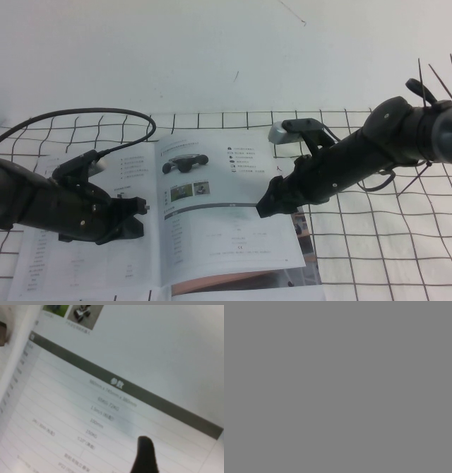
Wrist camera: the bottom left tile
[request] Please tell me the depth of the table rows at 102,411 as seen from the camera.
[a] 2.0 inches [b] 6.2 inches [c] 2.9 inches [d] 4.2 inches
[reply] b
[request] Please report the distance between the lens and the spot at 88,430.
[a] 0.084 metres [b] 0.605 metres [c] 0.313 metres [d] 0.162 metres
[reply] d
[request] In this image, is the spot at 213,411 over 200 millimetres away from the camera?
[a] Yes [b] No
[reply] b
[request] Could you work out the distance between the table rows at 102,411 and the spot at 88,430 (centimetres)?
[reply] 1.8 centimetres
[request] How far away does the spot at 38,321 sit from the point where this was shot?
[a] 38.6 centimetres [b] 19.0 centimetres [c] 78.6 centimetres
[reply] b
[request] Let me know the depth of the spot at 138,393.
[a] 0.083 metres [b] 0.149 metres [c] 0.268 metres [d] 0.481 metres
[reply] b
